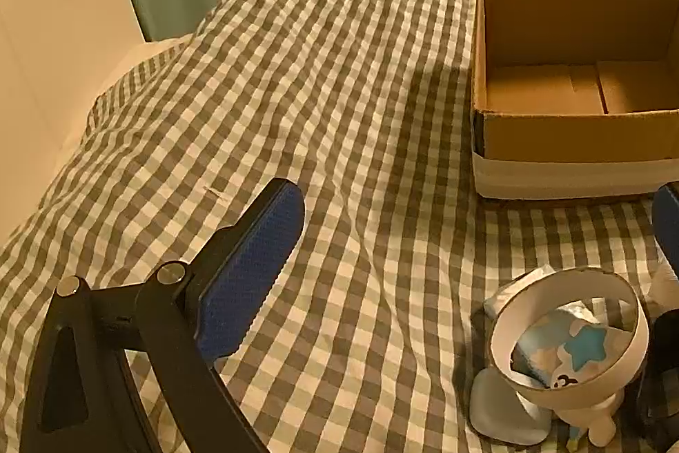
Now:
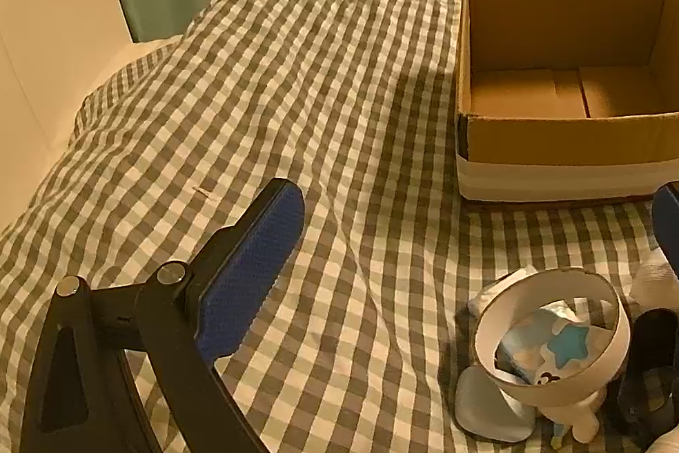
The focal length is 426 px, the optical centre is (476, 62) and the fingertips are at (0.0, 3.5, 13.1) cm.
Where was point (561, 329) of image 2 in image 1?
[578, 330]
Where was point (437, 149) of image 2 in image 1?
[452, 146]
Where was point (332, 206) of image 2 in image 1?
[345, 204]
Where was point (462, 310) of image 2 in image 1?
[478, 310]
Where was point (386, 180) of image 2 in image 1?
[401, 178]
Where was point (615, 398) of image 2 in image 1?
[634, 401]
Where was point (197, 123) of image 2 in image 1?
[208, 122]
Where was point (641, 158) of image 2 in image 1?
[659, 154]
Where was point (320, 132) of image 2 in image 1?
[333, 129]
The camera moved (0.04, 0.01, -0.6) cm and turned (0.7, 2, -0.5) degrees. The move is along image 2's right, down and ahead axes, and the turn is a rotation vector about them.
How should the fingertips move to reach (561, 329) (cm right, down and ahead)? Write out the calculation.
Same point in image 1: (578, 330)
Lens distortion: too large to triangulate
Depth ≈ 21.0 cm
Right of the camera ≈ 5.0 cm
Down from the camera ≈ 15.6 cm
From the fingertips = (right, down, depth) − fingertips = (5.0, 15.6, 21.0) − (0.0, 3.5, 13.1) = (5.0, 12.1, 7.9) cm
Is that point where the fingertips would close? no
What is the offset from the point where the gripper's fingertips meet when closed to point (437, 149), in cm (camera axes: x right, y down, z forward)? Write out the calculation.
Same point in image 1: (452, 146)
Lens distortion: small
Without the rotation = (452, 146) rotated by (-0.7, -2, 0.5) degrees = (436, 151)
Shift in y = 151 − 149 = 2 px, too small to triangulate
Depth ≈ 37.2 cm
Right of the camera = (x − centre x) × depth ÷ focal length = (437 − 476) × 37.2 ÷ 426 = -3.4 cm
Down from the camera = (y − centre y) × depth ÷ focal length = (149 − 62) × 37.2 ÷ 426 = 7.6 cm
From the fingertips = (right, down, depth) − fingertips = (-3.4, 7.6, 37.2) − (0.0, 3.5, 13.1) = (-3.4, 4.1, 24.1) cm
Is that point where the fingertips would close? no
